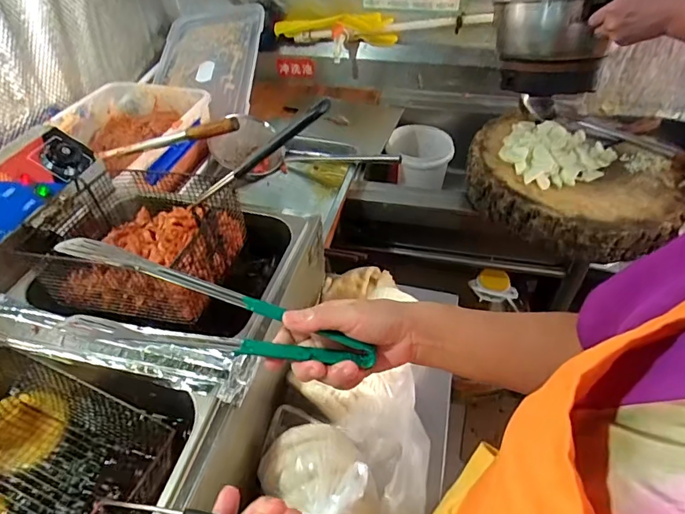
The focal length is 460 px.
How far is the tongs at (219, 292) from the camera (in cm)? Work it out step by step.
Edge pixels: (65, 240), (376, 357)
True size ~ 30.2 cm
Apparent size = sqrt((376 - 65)**2 + (357 - 240)**2) = 332 px
Depth = focal length * true size / apparent size = 460 * 30.2 / 332 = 41.8 cm
